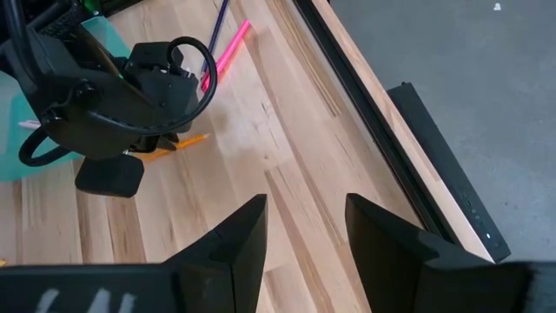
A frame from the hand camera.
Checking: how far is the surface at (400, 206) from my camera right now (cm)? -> The distance between the lens and the surface at (400, 206) is 31.9 cm.
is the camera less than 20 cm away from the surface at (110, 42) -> No.
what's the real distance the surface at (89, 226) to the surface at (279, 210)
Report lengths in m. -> Measured in 3D, the distance from the surface at (89, 226) to the surface at (279, 210) is 0.268 m.
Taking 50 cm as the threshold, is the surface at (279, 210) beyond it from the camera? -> No.
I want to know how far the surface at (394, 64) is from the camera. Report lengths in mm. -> The camera sees the surface at (394, 64) at a depth of 1355 mm.
